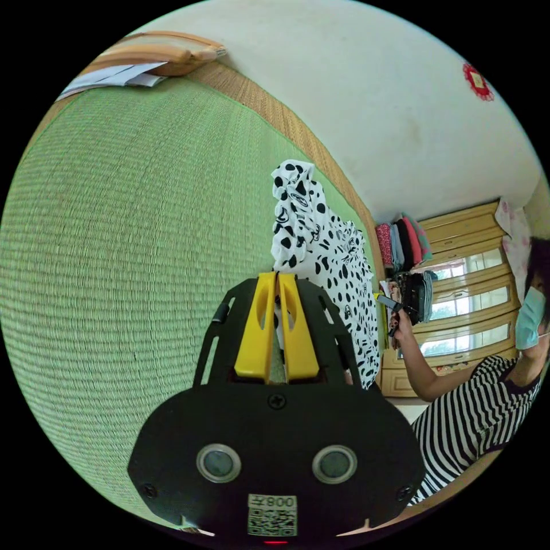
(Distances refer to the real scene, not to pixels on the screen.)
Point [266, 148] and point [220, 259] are ten inches apart.
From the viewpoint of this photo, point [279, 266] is eight inches away.
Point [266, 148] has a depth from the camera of nine inches.
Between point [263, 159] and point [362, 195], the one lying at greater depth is point [362, 195].
